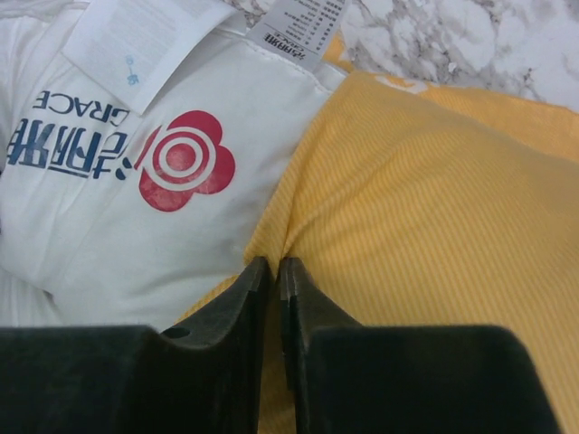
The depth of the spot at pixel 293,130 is 0.16m.
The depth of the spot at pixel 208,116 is 0.17m.
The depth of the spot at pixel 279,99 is 0.17m.
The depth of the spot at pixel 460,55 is 0.39m.
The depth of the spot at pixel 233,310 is 0.09m.
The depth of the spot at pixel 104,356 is 0.03m.
